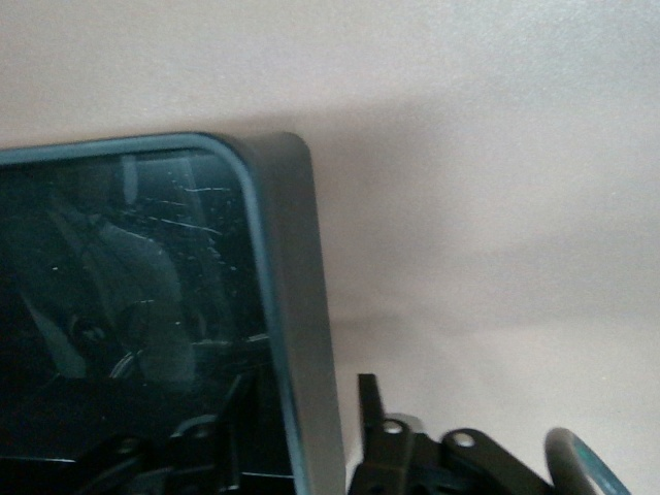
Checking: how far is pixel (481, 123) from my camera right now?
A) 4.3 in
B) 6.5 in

B

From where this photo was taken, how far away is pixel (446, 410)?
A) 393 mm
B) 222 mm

B

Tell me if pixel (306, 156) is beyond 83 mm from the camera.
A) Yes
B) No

A

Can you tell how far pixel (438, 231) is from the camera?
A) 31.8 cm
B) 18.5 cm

B

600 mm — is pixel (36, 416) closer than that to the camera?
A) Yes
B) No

A

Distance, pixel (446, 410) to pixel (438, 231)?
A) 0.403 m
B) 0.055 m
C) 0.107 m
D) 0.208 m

C

